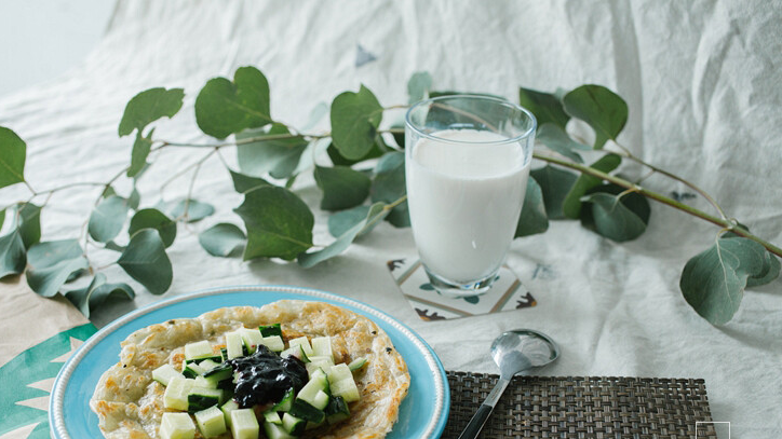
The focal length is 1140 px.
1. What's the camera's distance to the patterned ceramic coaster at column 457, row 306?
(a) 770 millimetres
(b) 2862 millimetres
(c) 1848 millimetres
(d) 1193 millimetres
(a) 770 millimetres
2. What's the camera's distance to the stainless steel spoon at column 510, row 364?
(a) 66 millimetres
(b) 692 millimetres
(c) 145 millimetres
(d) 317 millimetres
(b) 692 millimetres
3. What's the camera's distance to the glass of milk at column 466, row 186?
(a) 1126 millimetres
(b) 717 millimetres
(b) 717 millimetres
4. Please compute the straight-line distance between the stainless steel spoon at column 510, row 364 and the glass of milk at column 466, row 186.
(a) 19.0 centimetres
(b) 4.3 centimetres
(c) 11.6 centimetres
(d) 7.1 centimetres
(c) 11.6 centimetres
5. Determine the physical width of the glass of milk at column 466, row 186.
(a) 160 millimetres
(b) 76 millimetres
(b) 76 millimetres
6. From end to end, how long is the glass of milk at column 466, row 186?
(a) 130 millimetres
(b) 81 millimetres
(a) 130 millimetres
